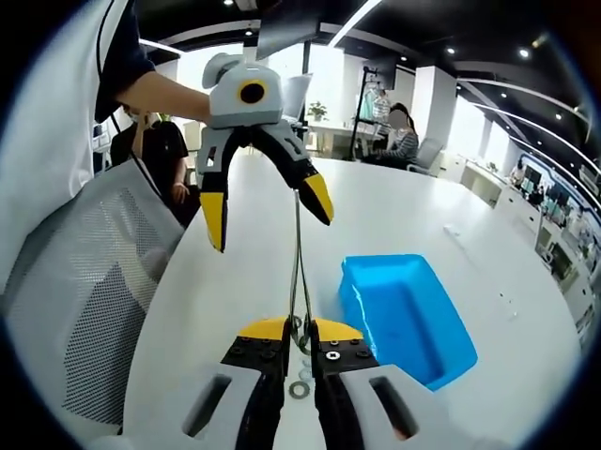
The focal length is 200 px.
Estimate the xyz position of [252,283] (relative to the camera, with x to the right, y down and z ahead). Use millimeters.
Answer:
(-64, 69, 243)

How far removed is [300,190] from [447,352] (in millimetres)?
251

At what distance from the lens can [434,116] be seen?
283.0cm

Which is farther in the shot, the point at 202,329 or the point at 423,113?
the point at 423,113

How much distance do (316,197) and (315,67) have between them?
14.055 ft

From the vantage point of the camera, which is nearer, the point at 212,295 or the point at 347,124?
the point at 212,295

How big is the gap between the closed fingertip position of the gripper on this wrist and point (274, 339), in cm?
4.9

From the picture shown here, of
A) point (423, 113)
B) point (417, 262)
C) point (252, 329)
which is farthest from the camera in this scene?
point (423, 113)

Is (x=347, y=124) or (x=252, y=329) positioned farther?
(x=347, y=124)

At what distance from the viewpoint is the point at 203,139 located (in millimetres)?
168

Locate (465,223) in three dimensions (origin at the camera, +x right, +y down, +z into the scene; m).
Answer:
(0.493, -0.019, 0.450)

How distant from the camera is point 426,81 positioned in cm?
256.3

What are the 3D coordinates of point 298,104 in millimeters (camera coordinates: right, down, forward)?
(-18, -549, 743)

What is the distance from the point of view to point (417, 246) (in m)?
0.34

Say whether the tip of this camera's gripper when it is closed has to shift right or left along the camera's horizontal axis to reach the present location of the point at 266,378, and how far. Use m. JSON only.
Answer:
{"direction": "left", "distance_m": 0.016}

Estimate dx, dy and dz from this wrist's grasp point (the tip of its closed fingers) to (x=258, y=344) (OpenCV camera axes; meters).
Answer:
(-0.023, -0.011, -0.050)

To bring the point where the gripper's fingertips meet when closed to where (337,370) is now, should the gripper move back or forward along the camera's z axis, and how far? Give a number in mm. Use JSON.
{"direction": "back", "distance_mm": 66}

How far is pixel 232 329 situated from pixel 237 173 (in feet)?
1.54

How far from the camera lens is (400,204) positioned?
48.2 centimetres

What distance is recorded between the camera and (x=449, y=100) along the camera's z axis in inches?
102.03

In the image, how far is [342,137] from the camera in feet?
8.00

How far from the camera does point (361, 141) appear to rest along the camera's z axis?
2.09 metres

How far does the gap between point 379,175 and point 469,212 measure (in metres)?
0.38

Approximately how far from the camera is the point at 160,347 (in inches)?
5.69

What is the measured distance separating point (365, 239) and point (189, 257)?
0.30 meters

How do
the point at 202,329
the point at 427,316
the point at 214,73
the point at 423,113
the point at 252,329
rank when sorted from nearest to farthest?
the point at 252,329
the point at 214,73
the point at 202,329
the point at 427,316
the point at 423,113

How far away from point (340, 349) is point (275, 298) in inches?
6.42
